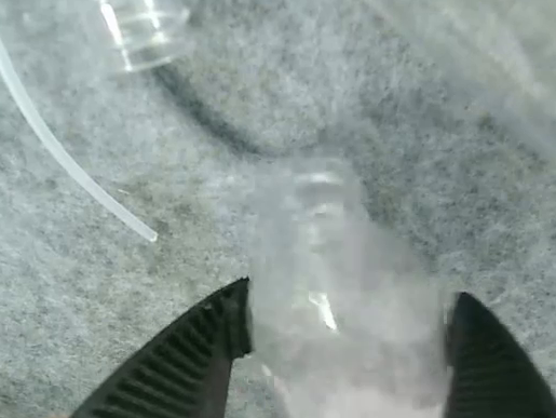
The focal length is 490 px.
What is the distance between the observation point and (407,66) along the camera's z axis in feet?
0.352

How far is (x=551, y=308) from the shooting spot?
0.138 meters

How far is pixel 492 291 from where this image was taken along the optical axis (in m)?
0.137

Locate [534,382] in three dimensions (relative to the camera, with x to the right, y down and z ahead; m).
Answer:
(0.049, 0.033, 0.090)

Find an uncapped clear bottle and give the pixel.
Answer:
(324, 221)

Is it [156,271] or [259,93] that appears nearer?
[259,93]

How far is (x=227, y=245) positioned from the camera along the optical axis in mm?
139

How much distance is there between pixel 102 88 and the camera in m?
0.117

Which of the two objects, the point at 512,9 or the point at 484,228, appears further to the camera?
the point at 484,228

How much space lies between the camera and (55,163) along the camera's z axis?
0.130 metres

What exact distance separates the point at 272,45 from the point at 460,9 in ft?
0.131

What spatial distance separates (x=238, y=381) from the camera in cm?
17.1

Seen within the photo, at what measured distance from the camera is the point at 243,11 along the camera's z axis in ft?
0.346

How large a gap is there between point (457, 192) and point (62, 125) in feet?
0.328

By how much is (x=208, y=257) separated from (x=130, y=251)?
2.3 cm

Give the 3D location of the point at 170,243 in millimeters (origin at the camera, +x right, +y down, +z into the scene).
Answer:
(-31, 10, 141)

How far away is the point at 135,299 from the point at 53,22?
8.2 centimetres
